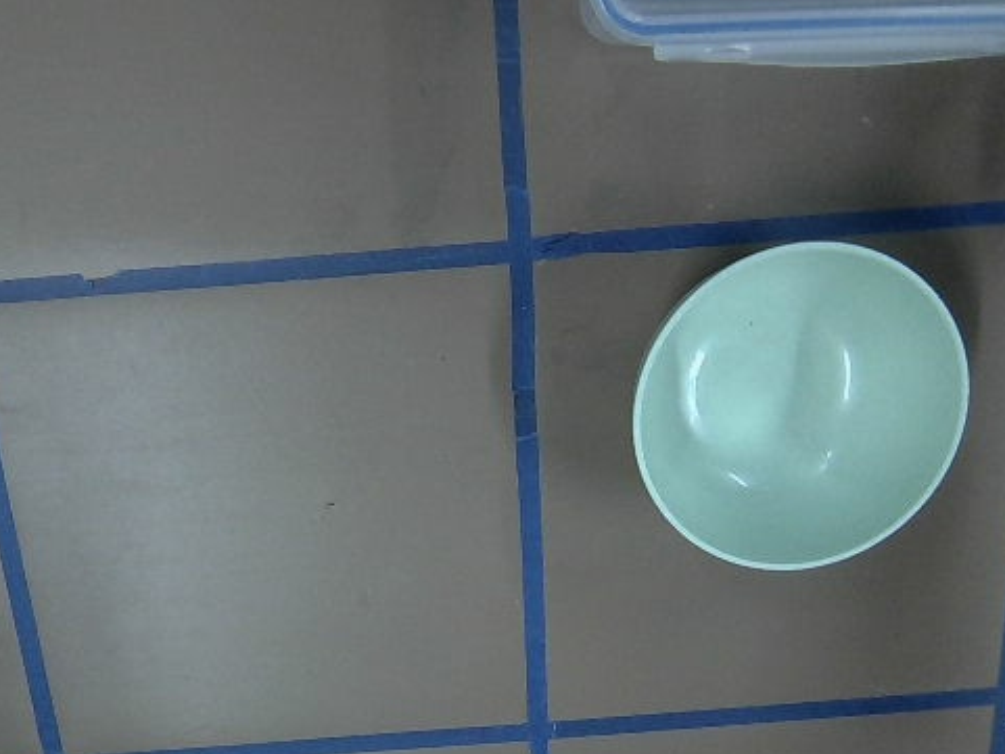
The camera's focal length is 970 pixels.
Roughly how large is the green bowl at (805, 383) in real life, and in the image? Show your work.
Real size ≈ 13.5 cm
Edges: (677, 528), (924, 282)
Size in the image = √((924 - 677)² + (528 - 282)²) = 349 px
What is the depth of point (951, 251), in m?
0.426
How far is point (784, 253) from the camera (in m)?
0.370
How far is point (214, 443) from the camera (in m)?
0.445
